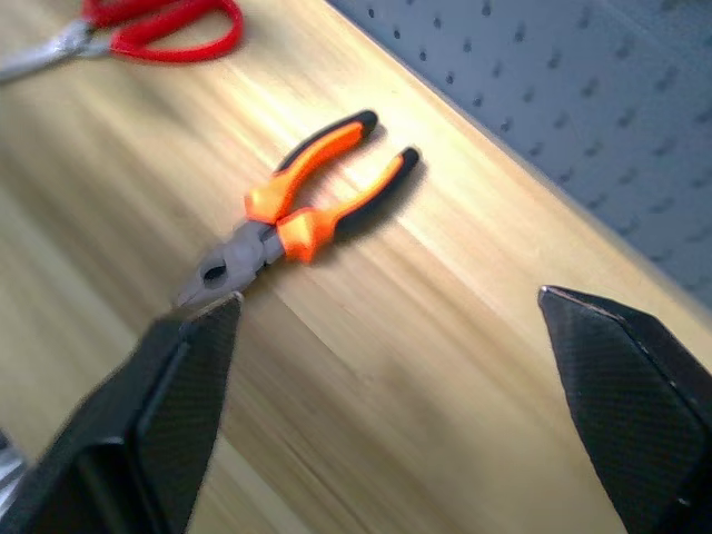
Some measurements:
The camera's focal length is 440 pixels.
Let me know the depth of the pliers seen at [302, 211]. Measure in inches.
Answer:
The camera is 8.2 inches from the pliers seen at [302, 211].
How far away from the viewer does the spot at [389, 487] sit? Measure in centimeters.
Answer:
Its depth is about 17.7 centimeters.
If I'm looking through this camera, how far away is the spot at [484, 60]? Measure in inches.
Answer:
Around 10.1 inches.
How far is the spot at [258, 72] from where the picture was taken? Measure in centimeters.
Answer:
Around 26.5 centimeters.
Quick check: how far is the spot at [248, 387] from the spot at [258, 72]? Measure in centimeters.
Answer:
About 18.9 centimeters.
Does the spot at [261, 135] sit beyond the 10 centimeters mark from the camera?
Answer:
Yes
